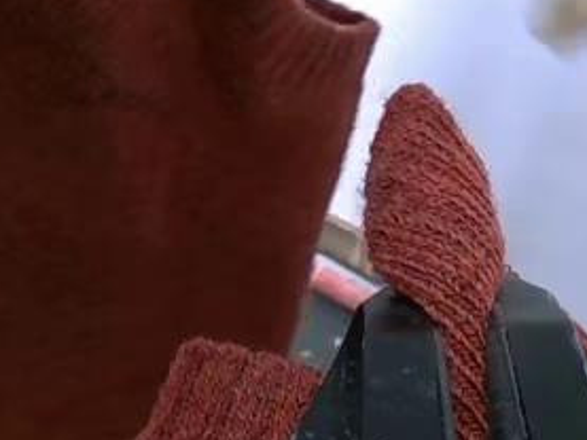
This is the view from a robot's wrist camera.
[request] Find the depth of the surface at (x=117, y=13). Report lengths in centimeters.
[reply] 12.7 cm.
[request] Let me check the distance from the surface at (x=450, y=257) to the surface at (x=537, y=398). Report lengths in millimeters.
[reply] 21 mm.
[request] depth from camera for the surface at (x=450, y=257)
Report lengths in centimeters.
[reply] 8.6 cm.
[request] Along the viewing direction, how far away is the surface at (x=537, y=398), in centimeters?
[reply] 6.9 cm.
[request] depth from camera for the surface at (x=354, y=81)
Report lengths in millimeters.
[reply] 164 mm.
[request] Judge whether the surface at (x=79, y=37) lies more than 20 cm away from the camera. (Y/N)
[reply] N.
